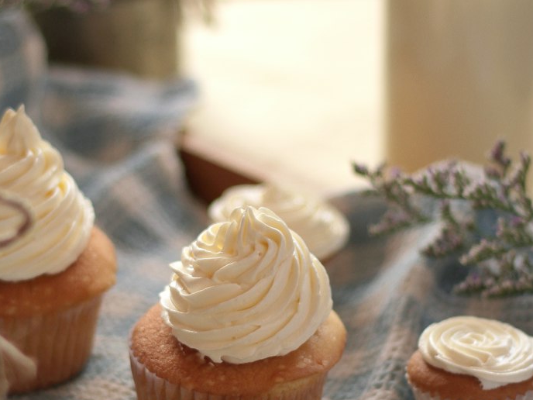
Work out how far the cupcake seen at column 32, row 264 is from the camera's viewpoint. (Unit: cm) Round it.
About 67 centimeters.

Work out how far the white frosting swirl seen at column 31, row 184 is from the camera's viewpoint. (Unit: cm) Round it.
About 66 centimeters.

